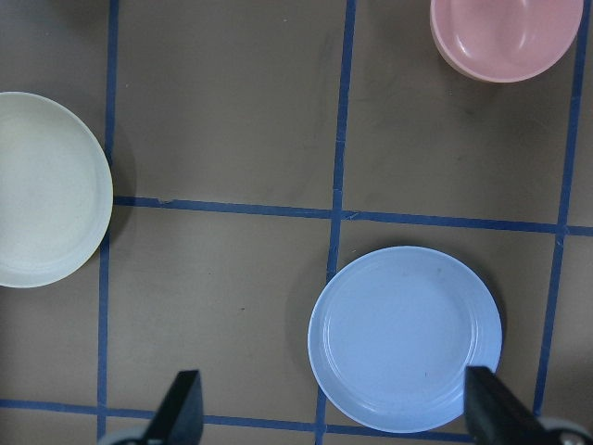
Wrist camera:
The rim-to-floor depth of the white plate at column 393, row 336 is 1.7 centimetres.
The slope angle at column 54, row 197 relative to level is 1 degree.
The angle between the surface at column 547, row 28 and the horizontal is 54 degrees.
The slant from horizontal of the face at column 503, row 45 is 5 degrees.
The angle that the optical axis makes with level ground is 85 degrees.
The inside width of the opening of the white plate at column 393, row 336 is 19.2 centimetres.
